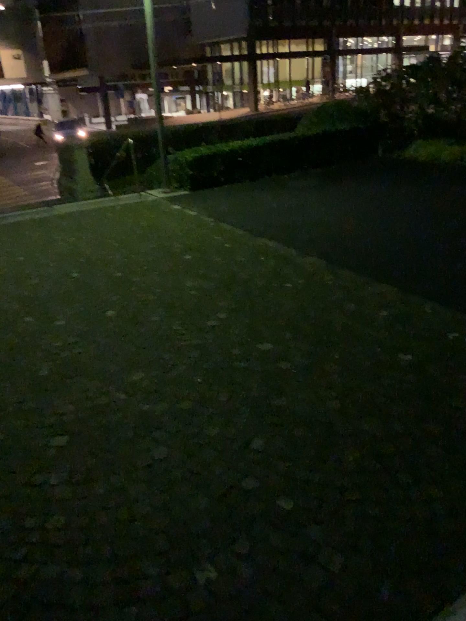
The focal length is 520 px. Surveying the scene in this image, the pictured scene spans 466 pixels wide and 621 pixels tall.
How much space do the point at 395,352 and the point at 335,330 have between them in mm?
513

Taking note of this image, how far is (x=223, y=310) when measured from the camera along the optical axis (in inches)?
170

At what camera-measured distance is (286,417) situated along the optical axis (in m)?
2.92

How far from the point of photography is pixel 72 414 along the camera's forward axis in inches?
121

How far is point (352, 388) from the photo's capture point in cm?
313

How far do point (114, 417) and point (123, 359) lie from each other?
2.38 ft

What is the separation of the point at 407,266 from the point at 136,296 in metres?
2.57

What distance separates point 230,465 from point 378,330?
1.75 metres

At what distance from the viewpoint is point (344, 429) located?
2771 millimetres

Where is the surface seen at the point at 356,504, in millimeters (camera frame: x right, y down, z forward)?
(552, 889, 2289)

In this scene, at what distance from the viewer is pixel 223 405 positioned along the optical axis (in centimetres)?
310

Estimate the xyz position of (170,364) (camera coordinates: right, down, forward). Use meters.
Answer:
(-0.43, 0.42, 3.60)

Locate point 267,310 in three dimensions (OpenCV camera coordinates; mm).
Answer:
(289, 56, 4270)

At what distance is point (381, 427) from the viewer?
2.76 m

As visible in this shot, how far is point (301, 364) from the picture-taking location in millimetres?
3455

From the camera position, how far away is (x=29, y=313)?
15.0 ft

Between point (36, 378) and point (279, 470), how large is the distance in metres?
1.87
